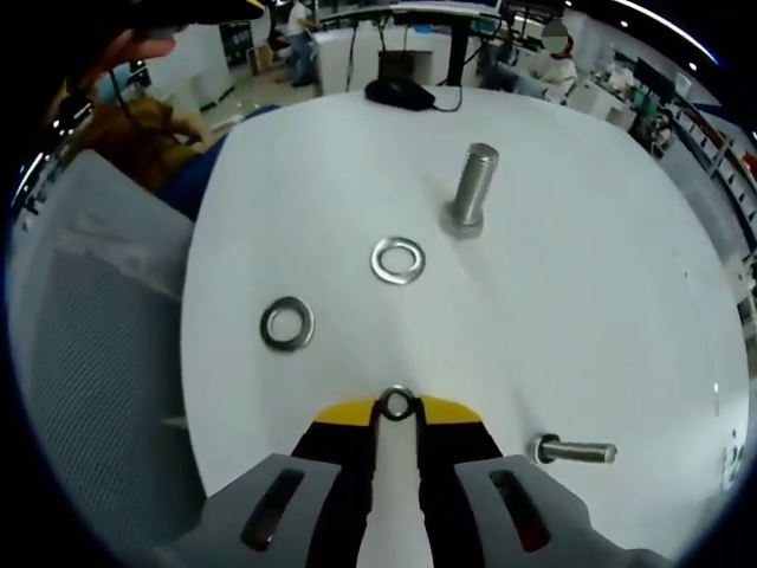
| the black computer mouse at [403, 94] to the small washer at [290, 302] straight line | 12 inches. |
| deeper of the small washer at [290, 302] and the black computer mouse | The black computer mouse. |
